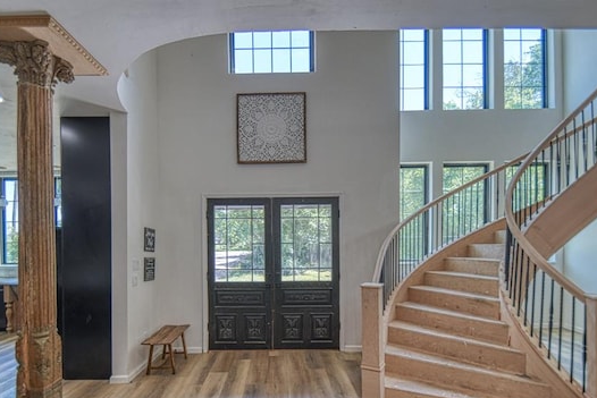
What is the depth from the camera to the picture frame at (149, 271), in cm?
442.0
